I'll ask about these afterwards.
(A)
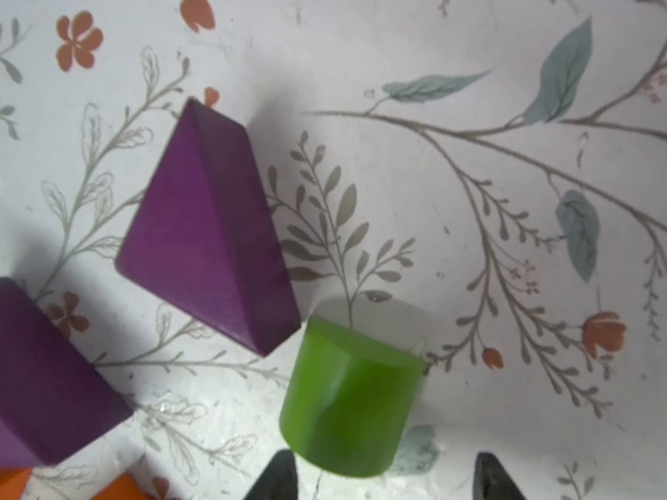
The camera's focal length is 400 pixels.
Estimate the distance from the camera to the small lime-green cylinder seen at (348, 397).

Close to 0.099 m.

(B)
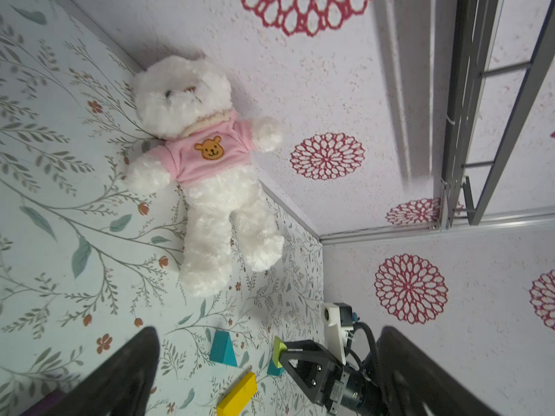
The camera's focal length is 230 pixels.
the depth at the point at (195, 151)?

Roughly 0.309 m.

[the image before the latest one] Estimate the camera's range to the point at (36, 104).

Looks like 0.138 m.

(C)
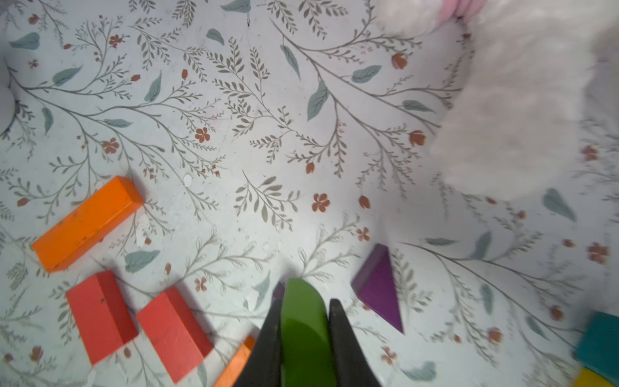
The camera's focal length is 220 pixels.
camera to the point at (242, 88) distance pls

Estimated at 0.215 m.

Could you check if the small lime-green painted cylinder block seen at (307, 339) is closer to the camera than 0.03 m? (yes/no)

no

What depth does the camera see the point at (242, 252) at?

The camera is 0.193 m from the point at (242, 252).

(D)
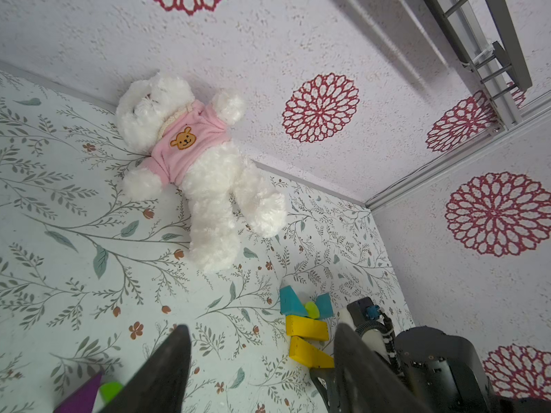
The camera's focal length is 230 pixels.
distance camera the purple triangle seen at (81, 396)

Close to 0.205 m.

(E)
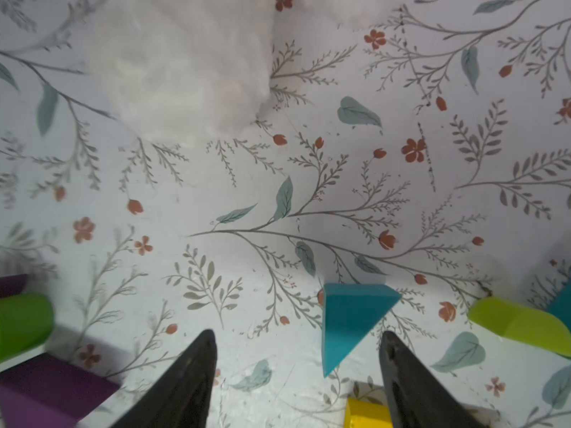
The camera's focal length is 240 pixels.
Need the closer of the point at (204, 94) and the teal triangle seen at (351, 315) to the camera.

The point at (204, 94) is nearer.

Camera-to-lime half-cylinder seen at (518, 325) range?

0.118 m or so.

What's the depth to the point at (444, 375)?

Looks like 0.146 m.

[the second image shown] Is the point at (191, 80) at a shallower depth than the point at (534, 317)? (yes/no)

yes

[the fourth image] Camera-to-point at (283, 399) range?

Estimated at 0.340 m.

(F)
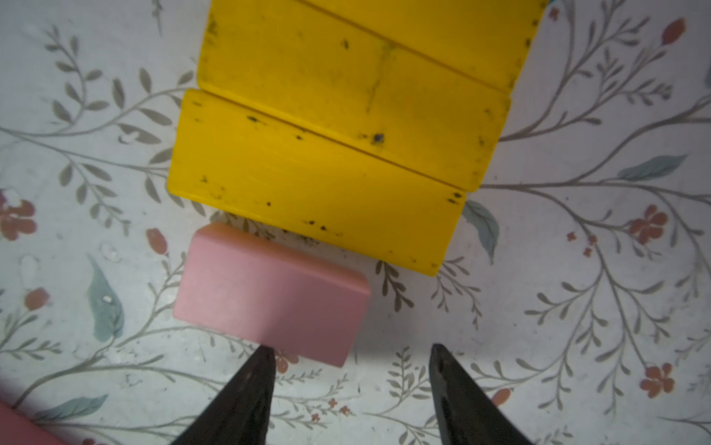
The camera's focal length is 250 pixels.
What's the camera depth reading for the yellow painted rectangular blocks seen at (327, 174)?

Estimated at 0.077 m.

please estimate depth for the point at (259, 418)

It's 0.083 m away.

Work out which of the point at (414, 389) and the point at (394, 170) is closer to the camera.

Looks like the point at (394, 170).

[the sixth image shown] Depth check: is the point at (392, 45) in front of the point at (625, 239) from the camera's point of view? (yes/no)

yes

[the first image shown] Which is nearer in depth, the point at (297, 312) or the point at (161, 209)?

The closer one is the point at (161, 209).

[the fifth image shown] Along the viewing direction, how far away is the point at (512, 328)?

That's 0.118 m.

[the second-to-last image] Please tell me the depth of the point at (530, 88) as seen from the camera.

I'd estimate 0.155 m.

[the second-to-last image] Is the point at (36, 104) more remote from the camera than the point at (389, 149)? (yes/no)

yes

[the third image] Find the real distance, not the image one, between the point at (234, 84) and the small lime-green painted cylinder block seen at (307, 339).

~0.217 m

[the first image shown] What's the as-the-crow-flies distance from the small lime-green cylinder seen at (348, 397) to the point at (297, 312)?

Estimated: 0.029 m.

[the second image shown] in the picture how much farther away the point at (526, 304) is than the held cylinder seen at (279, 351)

0.258 m.

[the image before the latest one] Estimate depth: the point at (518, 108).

Around 0.155 m.

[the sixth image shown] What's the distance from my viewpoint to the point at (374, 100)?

Maybe 0.074 m.

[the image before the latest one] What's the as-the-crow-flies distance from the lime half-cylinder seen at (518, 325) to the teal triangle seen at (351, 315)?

Around 0.085 m.

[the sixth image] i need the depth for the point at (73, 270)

Looks like 0.091 m.

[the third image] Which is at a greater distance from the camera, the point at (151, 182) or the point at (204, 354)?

The point at (151, 182), it's more distant.

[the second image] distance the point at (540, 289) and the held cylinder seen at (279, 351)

0.748 m

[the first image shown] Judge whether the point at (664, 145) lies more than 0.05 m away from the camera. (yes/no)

yes

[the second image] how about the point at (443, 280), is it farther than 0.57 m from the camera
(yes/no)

yes

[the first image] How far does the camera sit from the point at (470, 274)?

Its depth is about 0.109 m.

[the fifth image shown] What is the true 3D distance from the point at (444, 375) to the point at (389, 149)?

I'd say 0.139 m.

